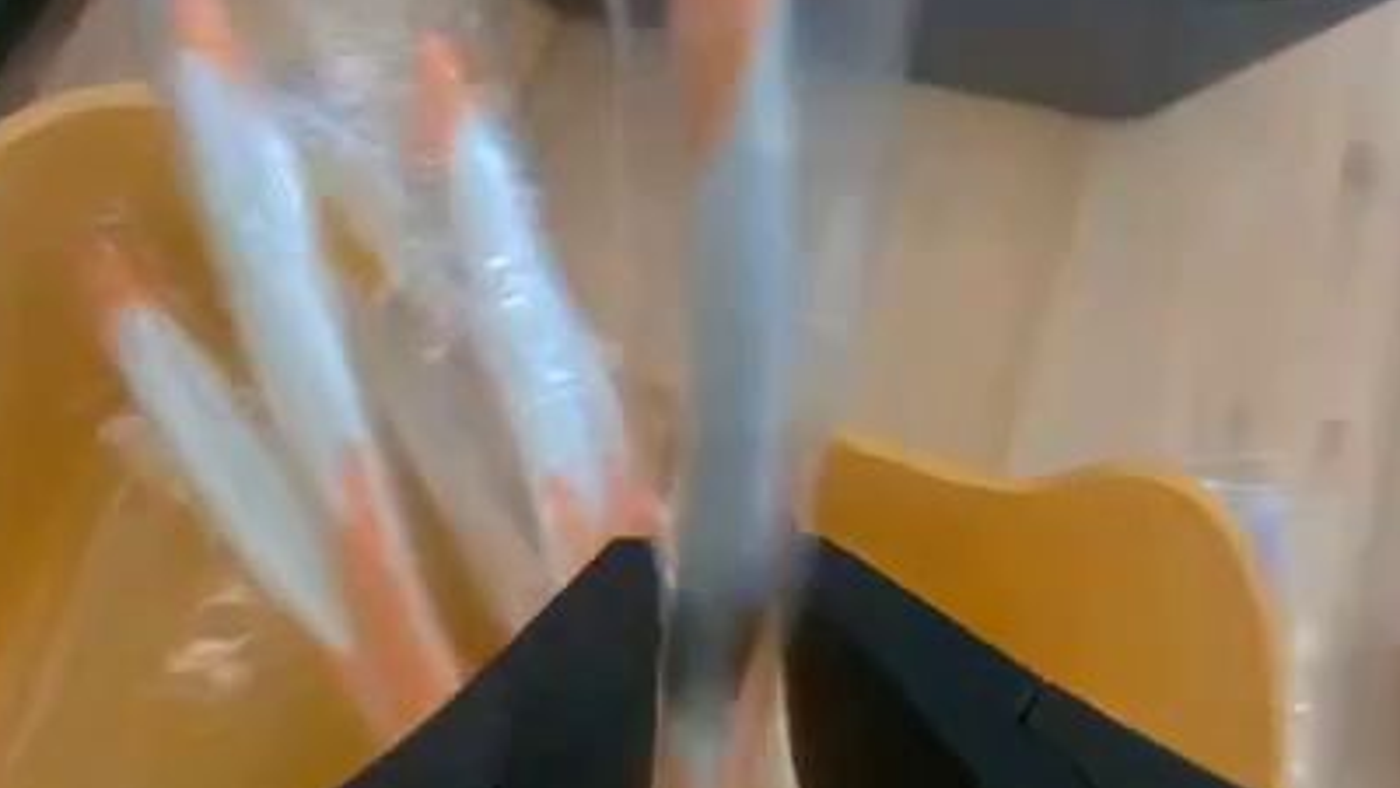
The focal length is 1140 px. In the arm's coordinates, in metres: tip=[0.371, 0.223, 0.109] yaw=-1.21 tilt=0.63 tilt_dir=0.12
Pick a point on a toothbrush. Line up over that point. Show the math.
Toothbrush: at (246, 173)
Where the gripper would land: (735, 586)
Offset right in the image ≈ -0.053 m
Offset up in the image ≈ 0.052 m
Image right, in the arm's axes = (cos(yaw), sin(yaw)) = (cos(-1.21), sin(-1.21)) = (0.353, -0.936)
Image up, in the arm's axes = (-sin(yaw), cos(yaw)) = (0.936, 0.353)
Move = offset right * image right + offset up * image up = -0.053 * (0.353, -0.936) + 0.052 * (0.936, 0.353) = (0.030, 0.068) m
Target = tip + move = (0.371, 0.223) + (0.030, 0.068) = (0.401, 0.291) m
Length of the move = sqrt(0.030^2 + 0.068^2) = 0.074 m
Lined up already (within 0.02 m)? 0.074 >= 0.02, so no
